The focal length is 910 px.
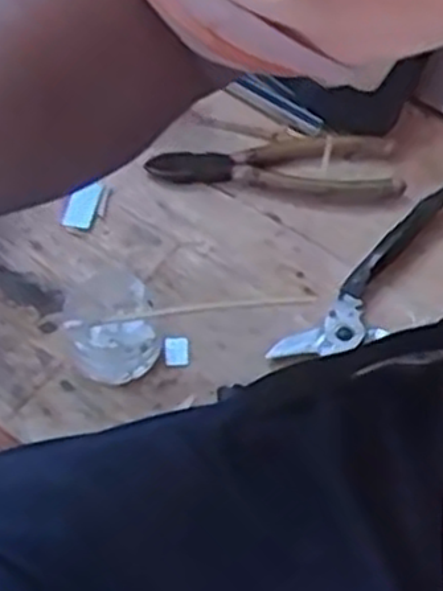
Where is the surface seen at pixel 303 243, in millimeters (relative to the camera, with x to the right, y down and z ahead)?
(54, -34, 598)

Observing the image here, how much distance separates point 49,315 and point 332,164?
0.717 ft

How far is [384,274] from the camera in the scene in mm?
574

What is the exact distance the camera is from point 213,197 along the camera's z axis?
1.985 ft

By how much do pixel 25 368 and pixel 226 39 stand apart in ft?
0.894

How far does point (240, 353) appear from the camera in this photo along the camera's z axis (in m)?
0.544

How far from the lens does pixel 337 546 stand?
0.366 m

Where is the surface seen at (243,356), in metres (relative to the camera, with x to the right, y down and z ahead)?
(0.013, 0.036, 0.542)

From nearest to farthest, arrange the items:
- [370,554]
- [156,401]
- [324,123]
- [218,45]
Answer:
[218,45], [370,554], [156,401], [324,123]

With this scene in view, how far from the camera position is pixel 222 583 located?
36.7cm

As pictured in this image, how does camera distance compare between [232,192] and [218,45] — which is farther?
[232,192]

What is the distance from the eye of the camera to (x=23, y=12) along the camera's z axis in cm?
27.1

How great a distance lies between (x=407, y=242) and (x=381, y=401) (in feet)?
0.711

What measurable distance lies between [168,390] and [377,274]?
0.152 meters

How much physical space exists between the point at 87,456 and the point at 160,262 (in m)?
0.200

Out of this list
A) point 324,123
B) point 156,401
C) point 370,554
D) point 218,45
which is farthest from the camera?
point 324,123

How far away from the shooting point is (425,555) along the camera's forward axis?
36.5 centimetres

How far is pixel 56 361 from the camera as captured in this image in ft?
1.748

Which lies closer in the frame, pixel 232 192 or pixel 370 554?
pixel 370 554

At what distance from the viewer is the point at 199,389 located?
1.713ft

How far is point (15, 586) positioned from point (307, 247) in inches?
12.46

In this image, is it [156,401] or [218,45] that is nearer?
[218,45]

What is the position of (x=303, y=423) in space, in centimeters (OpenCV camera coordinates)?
(3.5, 5.4, 38.3)
